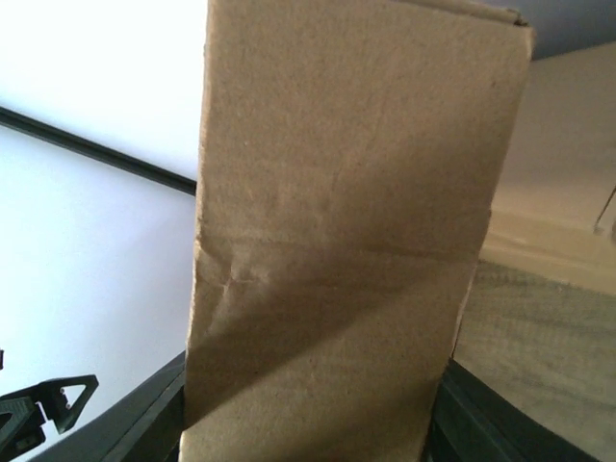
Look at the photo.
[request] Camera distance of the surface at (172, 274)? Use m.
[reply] 0.835m
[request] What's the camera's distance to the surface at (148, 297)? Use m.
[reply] 0.812m
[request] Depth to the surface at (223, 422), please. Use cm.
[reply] 7.5cm
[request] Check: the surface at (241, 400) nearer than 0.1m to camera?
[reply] yes
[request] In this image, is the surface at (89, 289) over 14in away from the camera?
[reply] yes
